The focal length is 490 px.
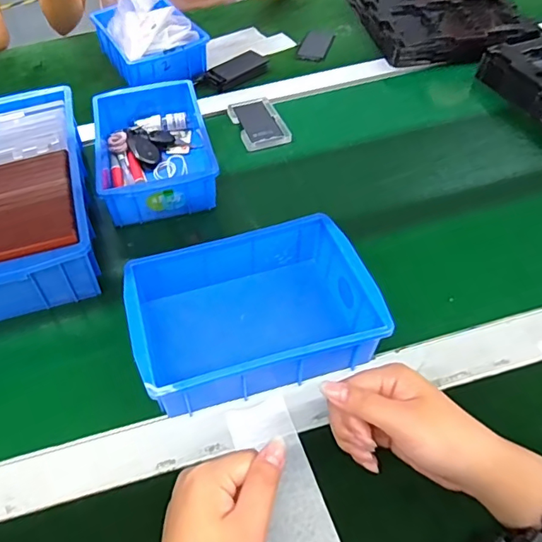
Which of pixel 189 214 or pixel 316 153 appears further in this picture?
pixel 316 153

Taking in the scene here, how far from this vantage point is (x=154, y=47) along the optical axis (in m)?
0.67

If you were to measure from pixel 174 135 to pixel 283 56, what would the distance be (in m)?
0.26

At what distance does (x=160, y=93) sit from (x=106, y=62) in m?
0.21

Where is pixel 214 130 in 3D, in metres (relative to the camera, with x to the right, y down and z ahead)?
(-0.082, -0.198, 0.655)

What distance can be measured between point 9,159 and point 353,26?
63.3cm

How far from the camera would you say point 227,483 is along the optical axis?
1.051ft

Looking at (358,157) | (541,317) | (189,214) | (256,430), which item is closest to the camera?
(256,430)

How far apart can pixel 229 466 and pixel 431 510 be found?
155 millimetres

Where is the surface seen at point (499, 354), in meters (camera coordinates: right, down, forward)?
(0.191, 0.067, 0.467)

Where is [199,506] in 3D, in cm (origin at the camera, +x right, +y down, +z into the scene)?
(-4.7, 14.2, 31.0)

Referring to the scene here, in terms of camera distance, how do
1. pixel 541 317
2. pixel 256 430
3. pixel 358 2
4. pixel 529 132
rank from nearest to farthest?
pixel 256 430 → pixel 541 317 → pixel 529 132 → pixel 358 2

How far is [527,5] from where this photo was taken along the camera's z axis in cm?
104.5

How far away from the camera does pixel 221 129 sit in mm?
657

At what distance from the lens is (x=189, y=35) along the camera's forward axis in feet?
2.24

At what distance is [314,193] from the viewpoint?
587 mm

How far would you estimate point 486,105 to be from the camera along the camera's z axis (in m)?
0.72

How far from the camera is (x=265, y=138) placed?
2.083 ft

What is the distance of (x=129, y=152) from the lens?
0.59 metres

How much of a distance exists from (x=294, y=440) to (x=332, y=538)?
0.07 m

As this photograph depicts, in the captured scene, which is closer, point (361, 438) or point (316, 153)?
point (361, 438)

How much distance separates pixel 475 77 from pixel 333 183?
32.6cm
